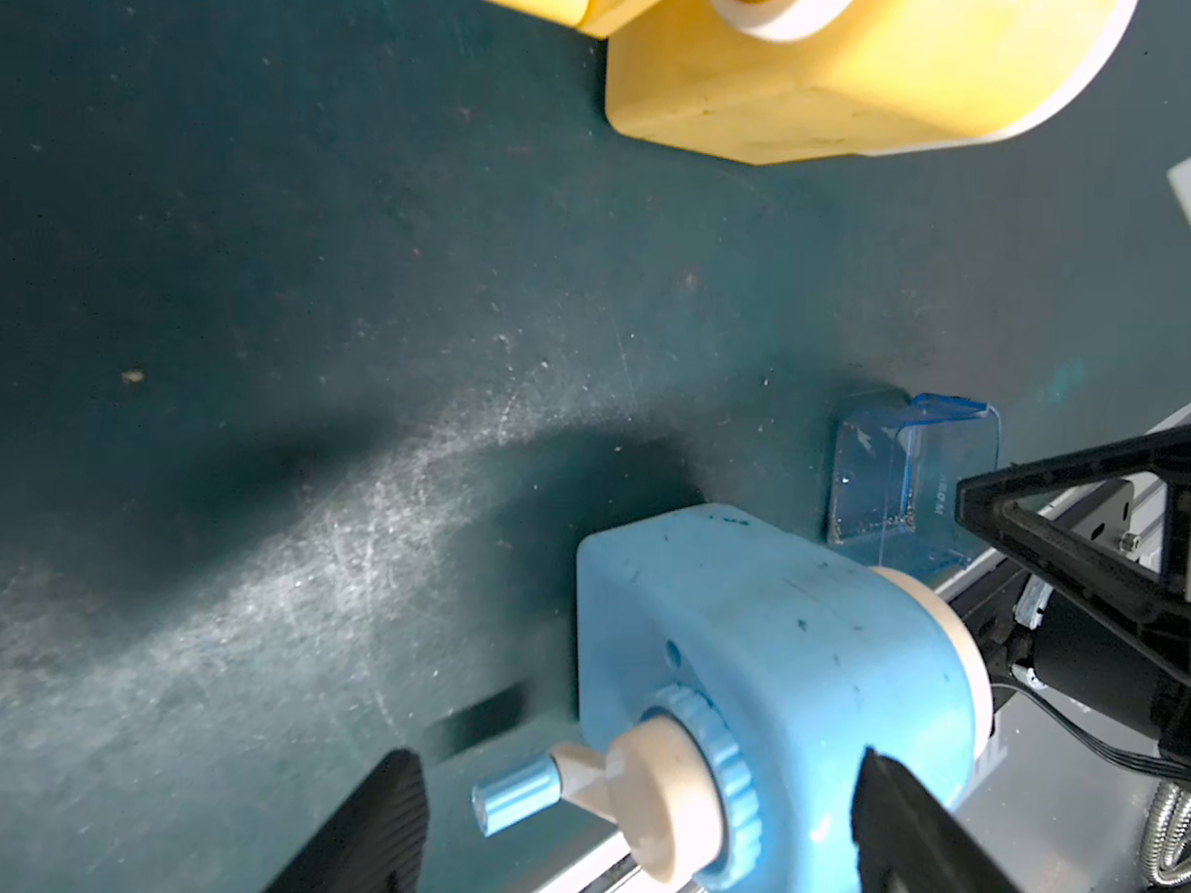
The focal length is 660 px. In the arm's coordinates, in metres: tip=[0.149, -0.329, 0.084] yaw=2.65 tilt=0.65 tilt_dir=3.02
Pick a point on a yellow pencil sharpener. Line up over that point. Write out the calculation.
Yellow pencil sharpener: pixel (827, 4)
Spot straight below the gripper: (461, 595)
Offset right in the image ≈ 0.036 m
Offset up in the image ≈ 0.104 m
Image right, in the arm's axes = (cos(yaw), sin(yaw)) = (cos(2.65), sin(2.65)) = (-0.882, 0.472)
Image up, in the arm's axes = (-sin(yaw), cos(yaw)) = (-0.472, -0.882)
Move = offset right × image right + offset up × image up = 0.036 × (-0.882, 0.472) + 0.104 × (-0.472, -0.882) = (-0.081, -0.075) m
Goal = tip + move = (0.149, -0.329) + (-0.081, -0.075) = (0.068, -0.404) m
Distance to move = √((-0.081)² + (-0.075)²) = 0.110 m
Lined up to begin with (within 0.02 m)? 0.110 ≥ 0.02, so no
